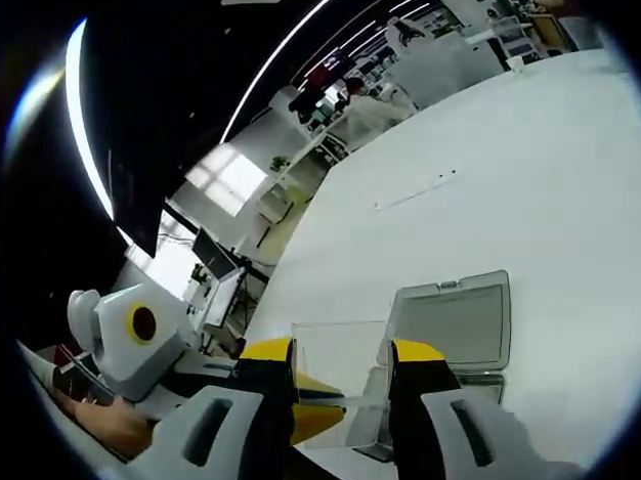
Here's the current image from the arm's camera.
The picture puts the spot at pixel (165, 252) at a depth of 3.38 m.
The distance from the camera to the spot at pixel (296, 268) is 0.72 m.
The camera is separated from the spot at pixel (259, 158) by 4.90 m.
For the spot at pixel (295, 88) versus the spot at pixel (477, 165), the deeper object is the spot at pixel (295, 88).
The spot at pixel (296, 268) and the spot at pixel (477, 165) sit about 0.61 m from each other.
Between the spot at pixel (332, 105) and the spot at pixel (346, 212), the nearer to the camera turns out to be the spot at pixel (346, 212).
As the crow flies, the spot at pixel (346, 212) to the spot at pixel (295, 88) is 5.37 m.
